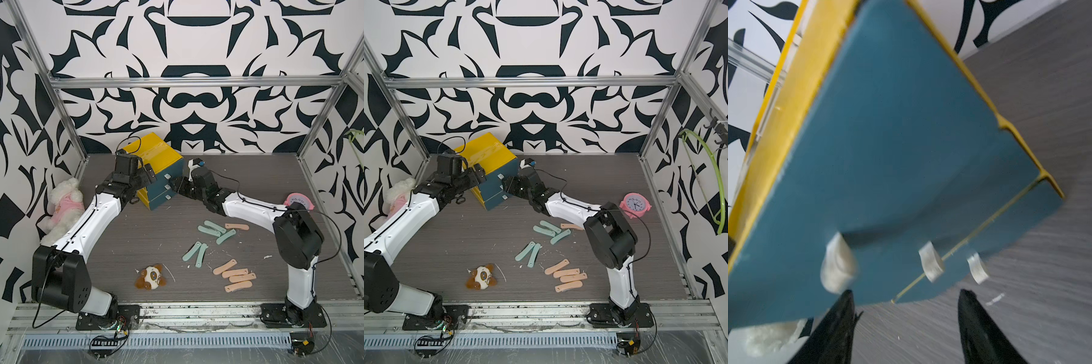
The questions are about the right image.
How far to the left or right of where the gripper is pointing is the small white handle at column 931, row 262? (in inches) Answer: Right by 0.5 inches
Measured only along the gripper's pointing direction, how far away from the fingertips is the small white handle at column 931, row 262? (in inches) Answer: 1.6 inches
